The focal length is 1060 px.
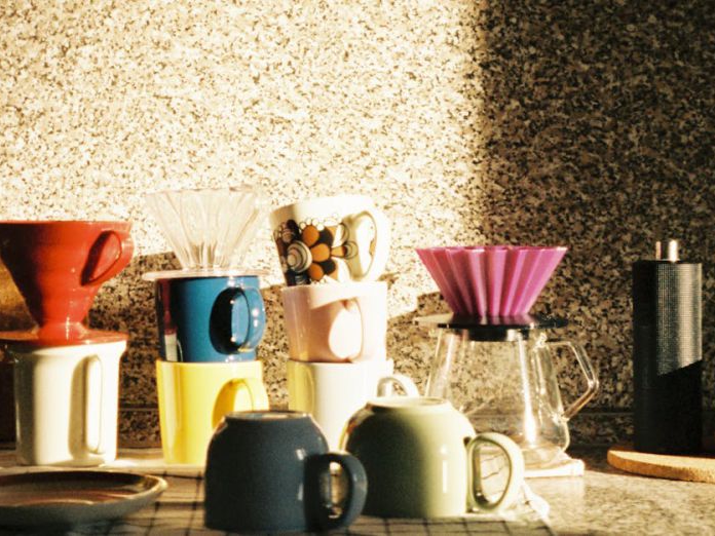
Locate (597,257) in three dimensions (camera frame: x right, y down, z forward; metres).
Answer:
(0.28, -0.01, 1.25)

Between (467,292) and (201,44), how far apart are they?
0.43 m

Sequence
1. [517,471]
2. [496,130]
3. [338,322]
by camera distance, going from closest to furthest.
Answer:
[517,471], [338,322], [496,130]

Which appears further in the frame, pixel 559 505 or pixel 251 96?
pixel 251 96

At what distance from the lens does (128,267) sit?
1222 millimetres

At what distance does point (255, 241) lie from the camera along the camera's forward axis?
123 centimetres

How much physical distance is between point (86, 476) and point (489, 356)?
421mm

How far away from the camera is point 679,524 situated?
0.90 meters

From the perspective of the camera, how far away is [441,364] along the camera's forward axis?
110 cm

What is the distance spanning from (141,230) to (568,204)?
0.50 m

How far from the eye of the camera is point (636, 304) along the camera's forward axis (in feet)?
3.77

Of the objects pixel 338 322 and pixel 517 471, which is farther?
pixel 338 322

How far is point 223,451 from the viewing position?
80 cm

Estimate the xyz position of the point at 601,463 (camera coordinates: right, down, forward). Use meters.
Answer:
(0.26, 0.21, 1.15)

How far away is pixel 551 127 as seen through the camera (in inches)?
49.1

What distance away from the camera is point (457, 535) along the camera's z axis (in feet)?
2.65

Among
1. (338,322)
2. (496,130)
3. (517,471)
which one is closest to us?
(517,471)

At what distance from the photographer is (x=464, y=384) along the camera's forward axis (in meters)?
1.08

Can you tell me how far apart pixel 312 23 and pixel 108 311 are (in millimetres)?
411

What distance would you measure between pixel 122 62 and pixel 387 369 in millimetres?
482

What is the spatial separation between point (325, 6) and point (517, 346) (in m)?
0.45

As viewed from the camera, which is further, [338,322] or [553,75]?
[553,75]

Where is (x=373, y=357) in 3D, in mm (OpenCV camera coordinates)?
(16, 90, 1061)
